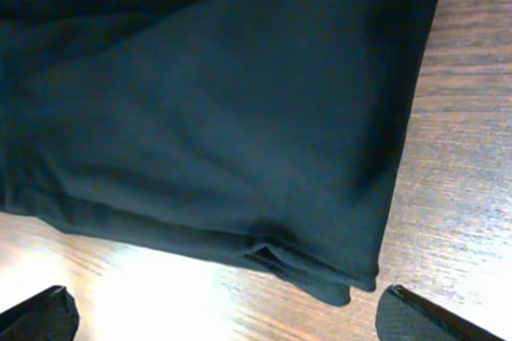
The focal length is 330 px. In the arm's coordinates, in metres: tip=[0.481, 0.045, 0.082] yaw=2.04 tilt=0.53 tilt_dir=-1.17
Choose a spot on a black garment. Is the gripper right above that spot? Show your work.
Black garment: at (192, 126)
Going straight down, the gripper lands at: (313, 195)
Gap right in the picture ≈ -0.072 m
Gap up in the picture ≈ 0.025 m
Picture right, in the arm's axes = (cos(yaw), sin(yaw)) = (cos(2.04), sin(2.04)) = (-0.452, 0.892)
Picture up, in the arm's axes = (-sin(yaw), cos(yaw)) = (-0.892, -0.452)
Move = gap right × picture right + gap up × picture up = -0.072 × (-0.452, 0.892) + 0.025 × (-0.892, -0.452) = (0.010, -0.076) m
Target = tip + move = (0.481, 0.045) + (0.010, -0.076) = (0.491, -0.031) m
Distance to move = √(0.010² + (-0.076)²) = 0.077 m
Lined up (within 0.02 m)? 0.077 ≥ 0.02, so no
